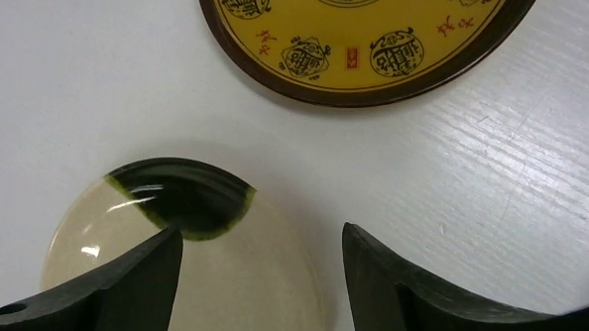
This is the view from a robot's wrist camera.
How far must you still advance to be level with the yellow plate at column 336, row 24, in mm? 86 mm.
Lateral offset direction of the yellow plate relative to the TCP: left or right? Right.
